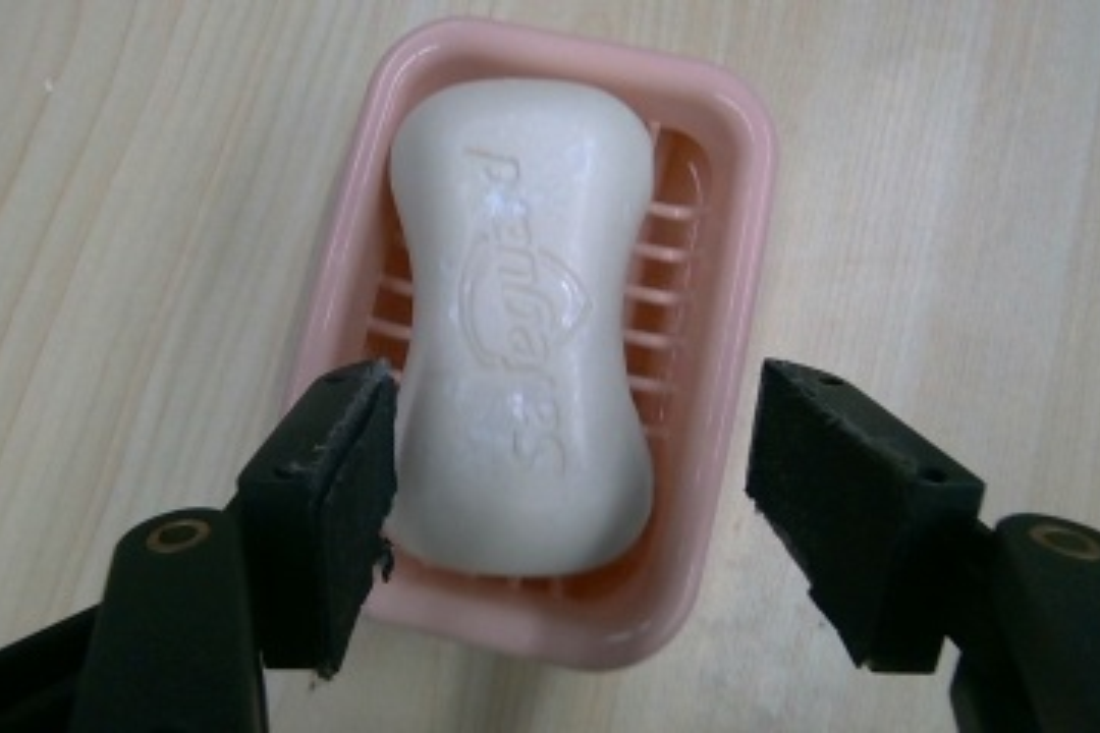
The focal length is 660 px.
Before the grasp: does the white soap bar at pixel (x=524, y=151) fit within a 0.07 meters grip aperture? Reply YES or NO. YES
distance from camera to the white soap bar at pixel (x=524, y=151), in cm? 11.7 centimeters
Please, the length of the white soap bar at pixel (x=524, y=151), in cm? 9.0 centimeters
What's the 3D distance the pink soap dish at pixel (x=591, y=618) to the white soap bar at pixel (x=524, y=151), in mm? 87 millimeters
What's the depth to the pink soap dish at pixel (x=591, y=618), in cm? 12.4 centimeters
